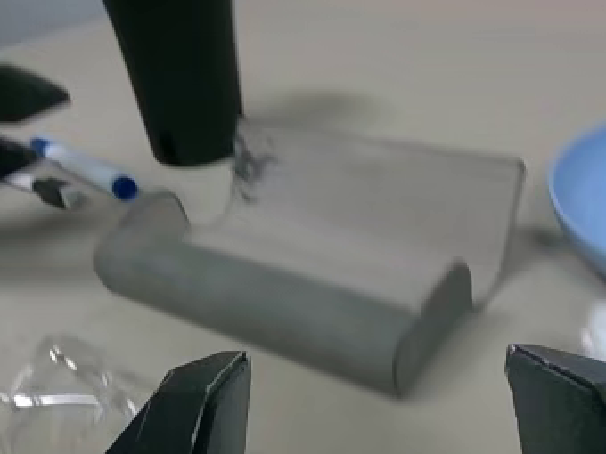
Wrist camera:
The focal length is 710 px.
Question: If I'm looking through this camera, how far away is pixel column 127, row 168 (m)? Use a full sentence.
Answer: The range from the camera to pixel column 127, row 168 is 0.422 m.

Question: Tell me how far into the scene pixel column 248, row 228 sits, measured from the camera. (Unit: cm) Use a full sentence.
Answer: Along the camera's viewing axis, pixel column 248, row 228 is 33.3 cm out.

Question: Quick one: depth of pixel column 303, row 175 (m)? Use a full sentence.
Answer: The range from the camera to pixel column 303, row 175 is 0.324 m.

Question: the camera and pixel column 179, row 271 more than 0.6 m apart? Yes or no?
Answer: No

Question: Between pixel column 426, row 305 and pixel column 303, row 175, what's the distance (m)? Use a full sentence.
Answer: In the real scene, pixel column 426, row 305 and pixel column 303, row 175 are separated by 0.117 m, point to point.

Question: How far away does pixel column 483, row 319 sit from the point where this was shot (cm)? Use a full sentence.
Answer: The camera is separated from pixel column 483, row 319 by 25.6 cm.

